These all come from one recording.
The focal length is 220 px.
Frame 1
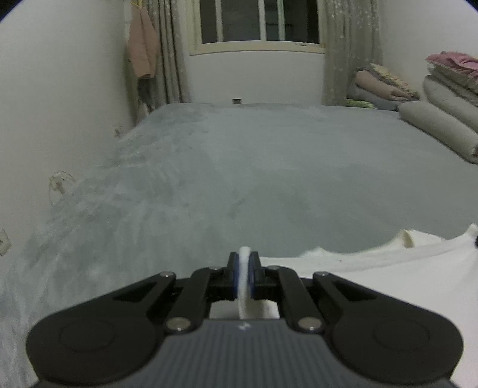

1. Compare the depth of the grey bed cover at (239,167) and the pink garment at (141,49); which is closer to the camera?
The grey bed cover.
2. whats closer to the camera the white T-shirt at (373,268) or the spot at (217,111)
The white T-shirt at (373,268).
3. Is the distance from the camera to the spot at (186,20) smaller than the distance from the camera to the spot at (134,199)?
Nope.
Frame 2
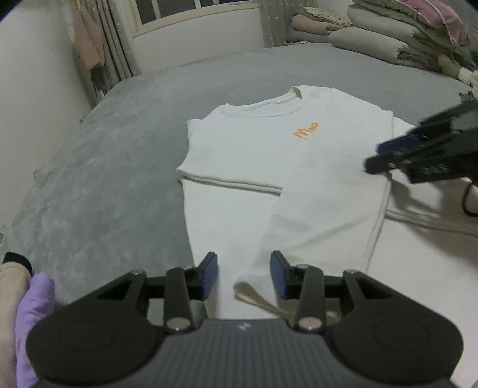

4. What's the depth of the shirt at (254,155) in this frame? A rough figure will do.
257 millimeters.
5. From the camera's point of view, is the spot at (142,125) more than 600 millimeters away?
Nope.
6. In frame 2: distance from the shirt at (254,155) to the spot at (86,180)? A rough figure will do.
278 millimeters.
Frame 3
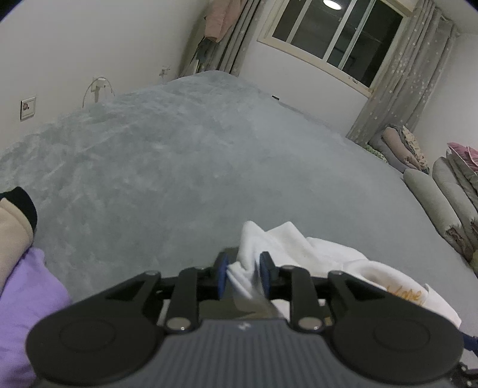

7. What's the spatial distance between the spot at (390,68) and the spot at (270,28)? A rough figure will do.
1367 millimeters.
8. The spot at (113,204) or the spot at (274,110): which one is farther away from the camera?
The spot at (274,110).
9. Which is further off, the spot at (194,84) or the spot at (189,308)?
The spot at (194,84).
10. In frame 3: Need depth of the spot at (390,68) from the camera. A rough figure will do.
1682 millimeters.
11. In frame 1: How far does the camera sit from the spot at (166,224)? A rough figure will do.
312 millimeters.
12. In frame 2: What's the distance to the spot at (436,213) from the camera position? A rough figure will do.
150 millimeters.
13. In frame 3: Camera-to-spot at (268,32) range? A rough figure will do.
1843 millimeters.
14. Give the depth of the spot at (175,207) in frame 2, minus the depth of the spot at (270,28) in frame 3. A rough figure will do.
-1594 millimeters.
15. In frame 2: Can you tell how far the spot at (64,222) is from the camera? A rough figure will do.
232 millimeters.
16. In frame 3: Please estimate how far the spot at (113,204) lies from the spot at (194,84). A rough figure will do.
768 millimeters.
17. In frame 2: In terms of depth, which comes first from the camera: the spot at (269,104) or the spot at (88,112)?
The spot at (269,104).
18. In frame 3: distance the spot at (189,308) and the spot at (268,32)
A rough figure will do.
2596 millimeters.
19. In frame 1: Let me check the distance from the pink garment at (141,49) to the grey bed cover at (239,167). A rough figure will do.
1798 millimeters.
